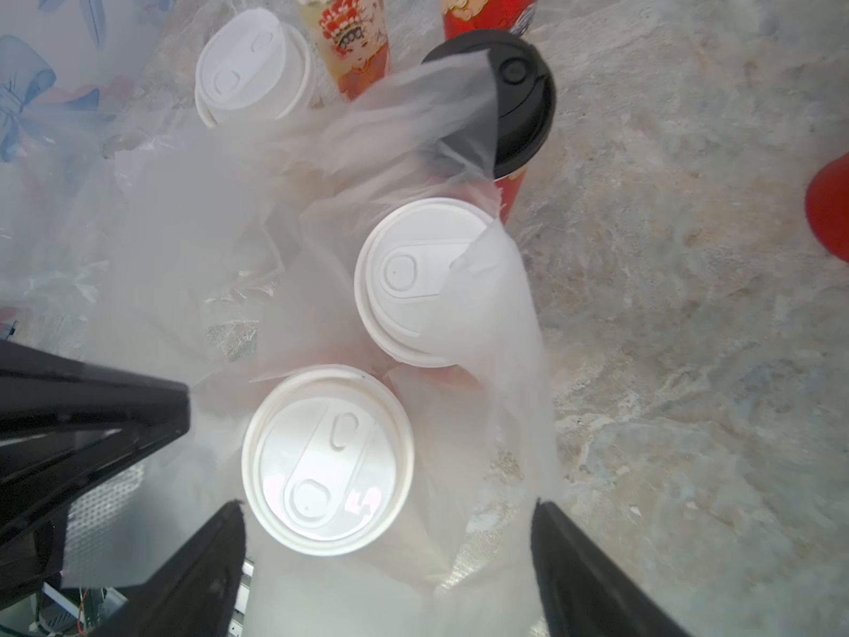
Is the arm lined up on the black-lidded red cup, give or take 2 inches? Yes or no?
No.
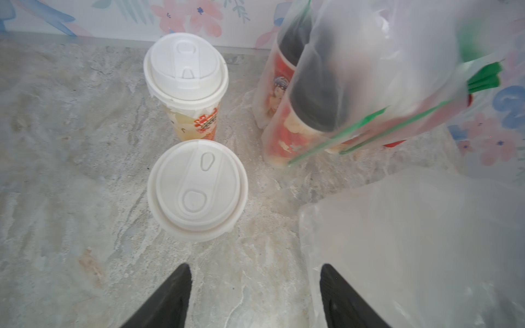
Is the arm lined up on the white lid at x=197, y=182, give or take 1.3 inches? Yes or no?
No.
